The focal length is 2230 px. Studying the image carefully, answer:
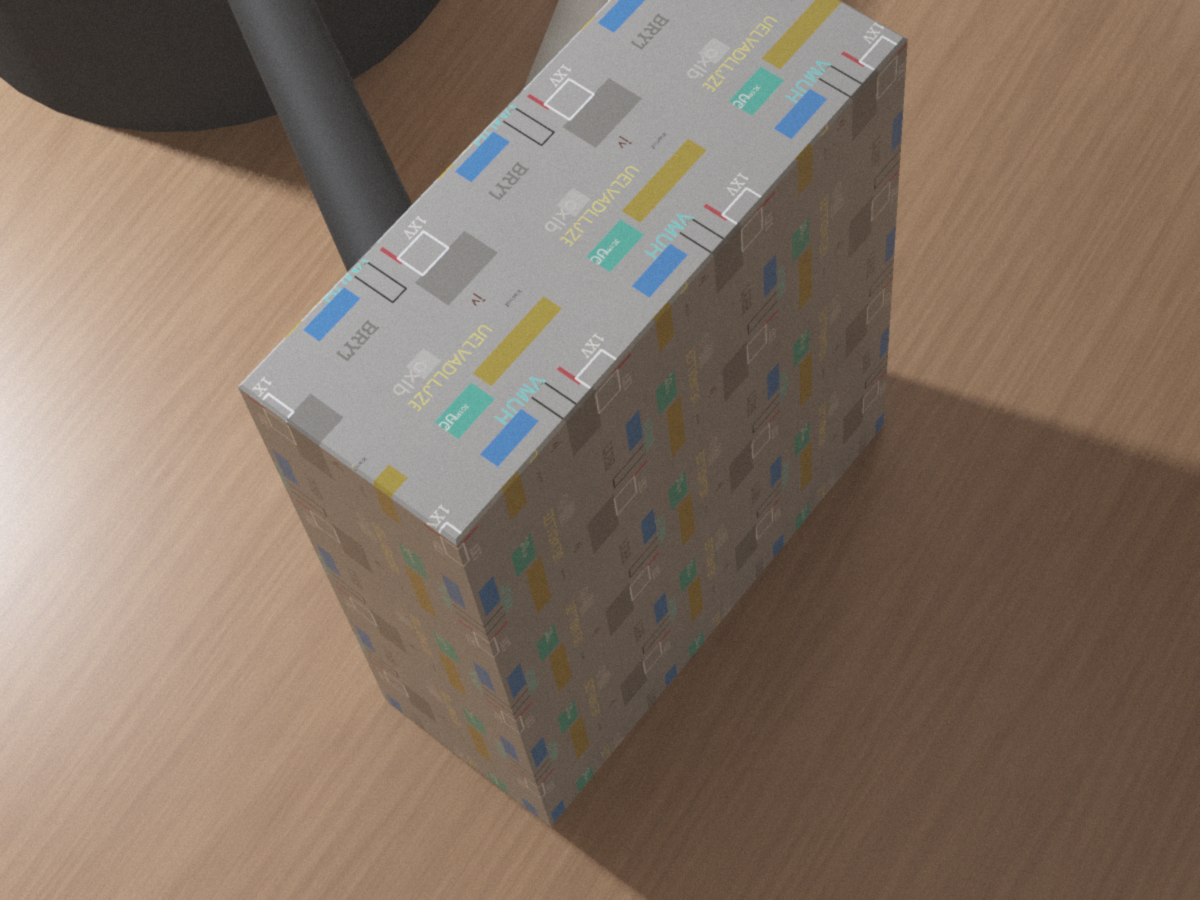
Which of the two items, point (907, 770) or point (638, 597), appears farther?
point (907, 770)

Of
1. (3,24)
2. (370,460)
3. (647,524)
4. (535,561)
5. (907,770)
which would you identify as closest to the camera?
(370,460)

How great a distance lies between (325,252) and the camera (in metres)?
0.71

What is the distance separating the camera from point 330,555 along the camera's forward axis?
542mm

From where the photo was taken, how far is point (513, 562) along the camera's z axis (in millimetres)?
485

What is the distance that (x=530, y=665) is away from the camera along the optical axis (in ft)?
1.74

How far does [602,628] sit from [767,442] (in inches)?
2.70

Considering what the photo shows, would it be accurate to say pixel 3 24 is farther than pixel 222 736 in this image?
Yes

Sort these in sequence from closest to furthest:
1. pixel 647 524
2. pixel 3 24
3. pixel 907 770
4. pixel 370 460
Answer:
pixel 370 460
pixel 647 524
pixel 907 770
pixel 3 24

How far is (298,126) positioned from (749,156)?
5.54 inches

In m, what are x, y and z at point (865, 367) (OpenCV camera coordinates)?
(0.074, -0.023, 0.620)

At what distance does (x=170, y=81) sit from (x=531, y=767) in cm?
27.2

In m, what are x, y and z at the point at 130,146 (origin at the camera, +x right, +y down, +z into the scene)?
(-0.156, -0.101, 0.740)

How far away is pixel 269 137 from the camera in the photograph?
0.74 meters

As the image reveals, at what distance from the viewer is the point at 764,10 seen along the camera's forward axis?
50.9 cm

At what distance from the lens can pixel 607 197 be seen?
48.9 centimetres

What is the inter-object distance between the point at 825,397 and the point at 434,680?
0.13 metres

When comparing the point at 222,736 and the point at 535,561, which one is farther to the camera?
the point at 222,736

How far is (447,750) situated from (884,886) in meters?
0.13

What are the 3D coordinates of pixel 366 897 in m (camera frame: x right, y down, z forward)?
(-0.065, 0.124, 0.616)

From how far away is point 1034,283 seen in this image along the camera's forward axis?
68.7cm

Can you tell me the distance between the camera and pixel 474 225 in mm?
489

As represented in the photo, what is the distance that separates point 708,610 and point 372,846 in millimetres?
115
